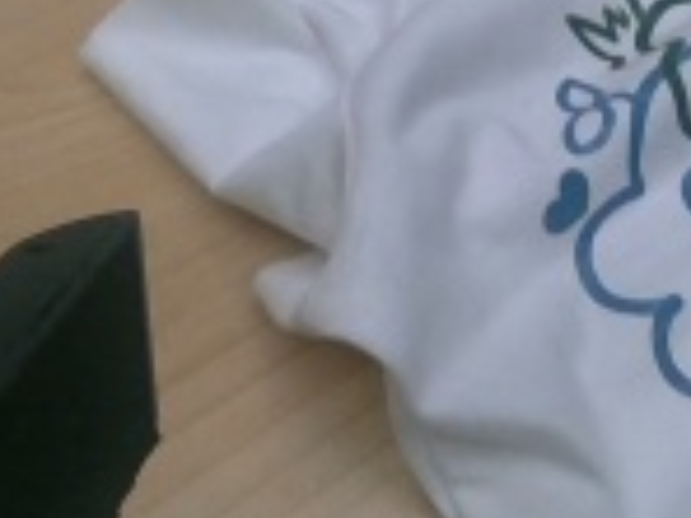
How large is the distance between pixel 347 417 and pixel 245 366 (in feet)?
0.084

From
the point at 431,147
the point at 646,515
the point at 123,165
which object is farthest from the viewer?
the point at 123,165

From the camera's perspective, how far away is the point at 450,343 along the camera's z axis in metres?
0.211

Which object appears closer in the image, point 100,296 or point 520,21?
point 100,296

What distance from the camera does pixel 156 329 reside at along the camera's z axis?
0.229m

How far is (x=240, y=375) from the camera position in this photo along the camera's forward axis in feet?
0.727

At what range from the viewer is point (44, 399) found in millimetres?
79

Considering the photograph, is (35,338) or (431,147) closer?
(35,338)

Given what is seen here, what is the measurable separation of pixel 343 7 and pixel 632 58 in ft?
0.264

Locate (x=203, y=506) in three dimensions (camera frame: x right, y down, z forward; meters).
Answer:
(-0.028, 0.049, 0.207)

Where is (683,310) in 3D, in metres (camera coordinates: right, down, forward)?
(0.075, 0.011, 0.221)

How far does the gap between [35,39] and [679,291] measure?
18.2cm

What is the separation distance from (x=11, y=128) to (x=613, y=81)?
15.5 cm

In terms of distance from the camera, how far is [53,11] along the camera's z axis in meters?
0.286

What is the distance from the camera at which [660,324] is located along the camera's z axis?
0.220 m

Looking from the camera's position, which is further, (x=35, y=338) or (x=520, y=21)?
(x=520, y=21)

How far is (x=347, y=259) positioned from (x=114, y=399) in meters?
0.106

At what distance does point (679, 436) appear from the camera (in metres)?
0.205

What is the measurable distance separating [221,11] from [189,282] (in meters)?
0.082

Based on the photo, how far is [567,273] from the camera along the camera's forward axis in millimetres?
229

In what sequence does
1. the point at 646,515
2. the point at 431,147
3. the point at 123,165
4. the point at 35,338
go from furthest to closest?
the point at 123,165 > the point at 431,147 > the point at 646,515 > the point at 35,338

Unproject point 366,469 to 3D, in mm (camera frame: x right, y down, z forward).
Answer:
(5, 42, 209)

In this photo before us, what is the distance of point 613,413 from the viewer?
210mm
